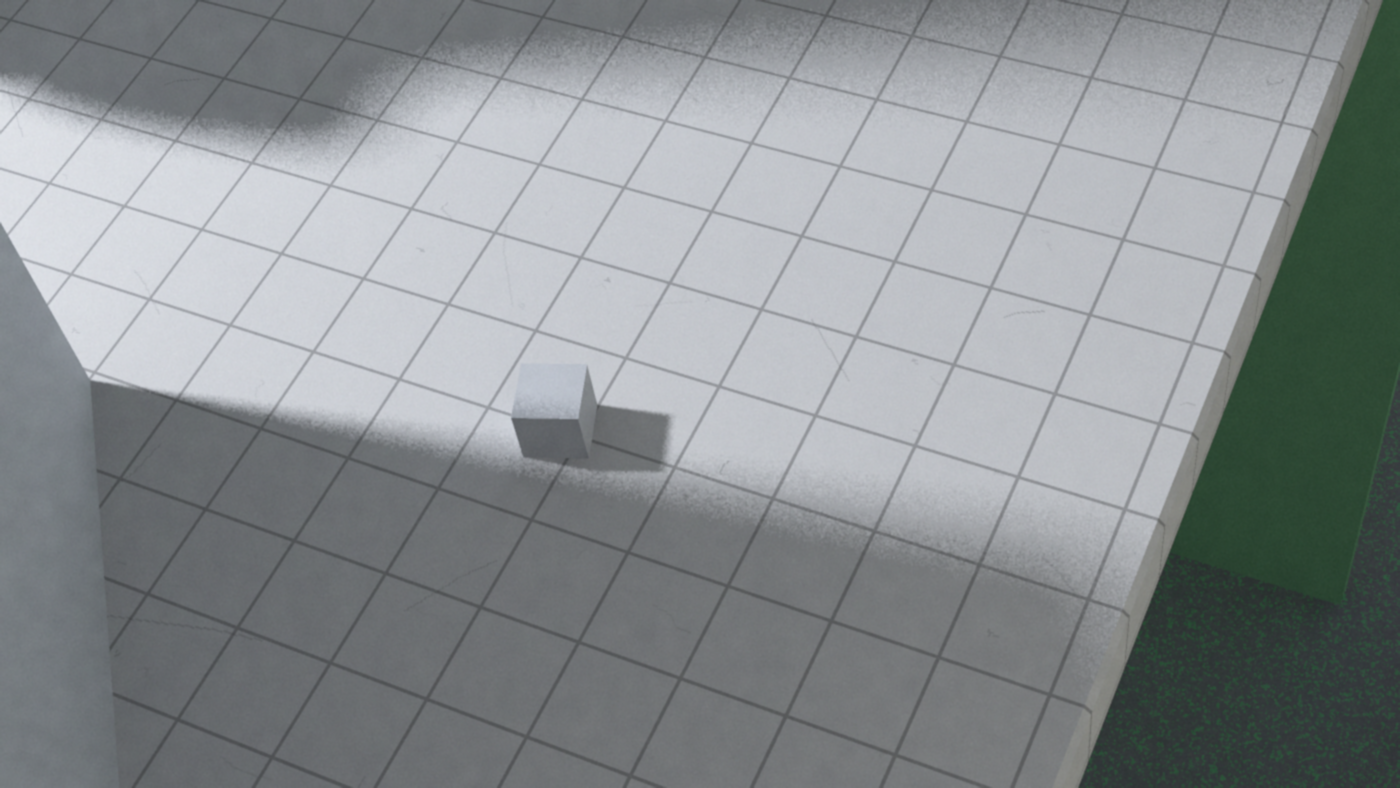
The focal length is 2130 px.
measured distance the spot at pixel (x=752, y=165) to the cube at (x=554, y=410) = 4.6 inches
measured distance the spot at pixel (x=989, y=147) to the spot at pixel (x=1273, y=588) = 41.7 inches
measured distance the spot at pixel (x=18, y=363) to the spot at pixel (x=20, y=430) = 0.9 inches
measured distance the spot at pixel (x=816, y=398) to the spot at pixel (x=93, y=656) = 8.1 inches
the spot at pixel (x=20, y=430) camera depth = 21.2 inches
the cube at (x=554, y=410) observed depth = 22.8 inches
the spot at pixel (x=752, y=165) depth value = 25.6 inches
